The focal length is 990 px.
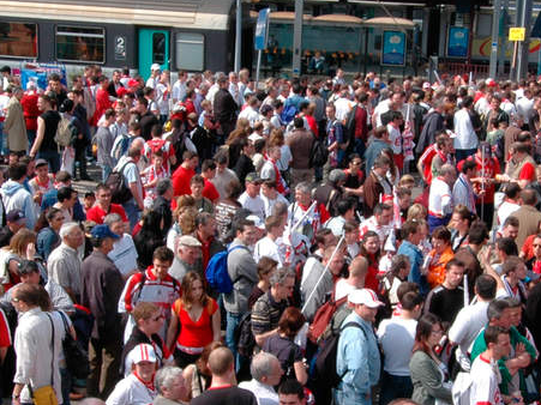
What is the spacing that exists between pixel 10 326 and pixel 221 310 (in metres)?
2.79

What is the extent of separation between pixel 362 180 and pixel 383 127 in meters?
1.88

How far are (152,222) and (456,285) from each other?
3.16m

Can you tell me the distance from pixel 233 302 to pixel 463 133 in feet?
27.2

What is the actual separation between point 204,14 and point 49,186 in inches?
572

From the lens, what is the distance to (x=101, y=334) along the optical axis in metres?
8.50

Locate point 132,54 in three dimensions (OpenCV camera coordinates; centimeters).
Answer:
(-345, -371, 2517)

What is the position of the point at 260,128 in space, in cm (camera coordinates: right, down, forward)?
(-15, -116, 1577)

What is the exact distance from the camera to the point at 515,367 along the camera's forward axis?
22.0 feet

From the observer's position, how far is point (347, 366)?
6.95 metres

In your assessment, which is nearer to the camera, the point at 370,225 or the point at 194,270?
the point at 194,270

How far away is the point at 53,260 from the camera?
8.56 metres

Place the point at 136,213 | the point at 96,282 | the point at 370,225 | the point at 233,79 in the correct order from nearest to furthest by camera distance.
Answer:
the point at 96,282, the point at 370,225, the point at 136,213, the point at 233,79

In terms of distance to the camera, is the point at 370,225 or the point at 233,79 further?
the point at 233,79

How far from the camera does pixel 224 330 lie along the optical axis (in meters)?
9.74

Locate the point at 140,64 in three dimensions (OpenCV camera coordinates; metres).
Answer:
(-3.26, -3.49, 25.31)

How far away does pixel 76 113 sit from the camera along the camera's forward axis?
1726 cm

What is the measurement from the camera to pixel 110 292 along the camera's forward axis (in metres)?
8.39

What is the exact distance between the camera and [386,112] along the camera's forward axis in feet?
54.3

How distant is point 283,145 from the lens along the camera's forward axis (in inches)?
545

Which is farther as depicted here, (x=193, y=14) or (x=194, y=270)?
(x=193, y=14)

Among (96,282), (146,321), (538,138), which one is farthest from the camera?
(538,138)

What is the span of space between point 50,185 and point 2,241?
254cm
